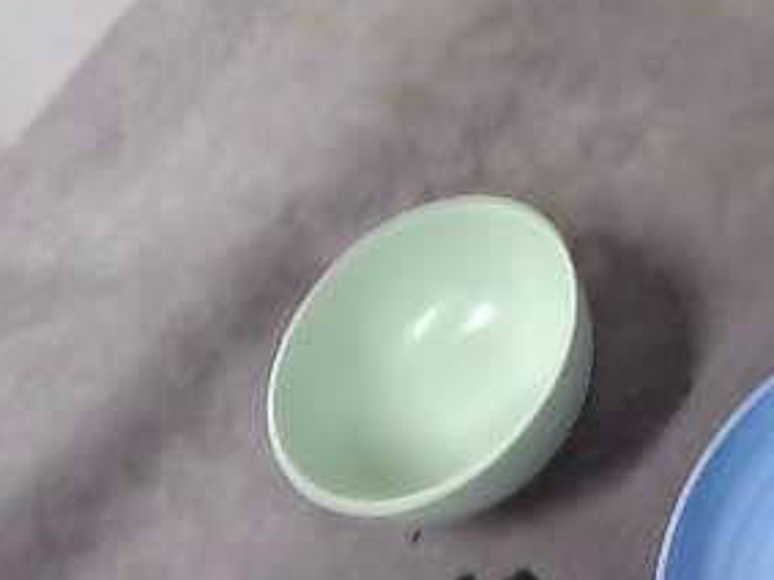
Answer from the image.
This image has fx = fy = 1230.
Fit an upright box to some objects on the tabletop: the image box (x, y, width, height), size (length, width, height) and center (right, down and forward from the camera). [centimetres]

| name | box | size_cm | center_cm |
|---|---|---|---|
| light green bowl | [268, 194, 323, 331] | [14.1, 13.1, 5.4] | [2.3, 3.4, 48.4] |

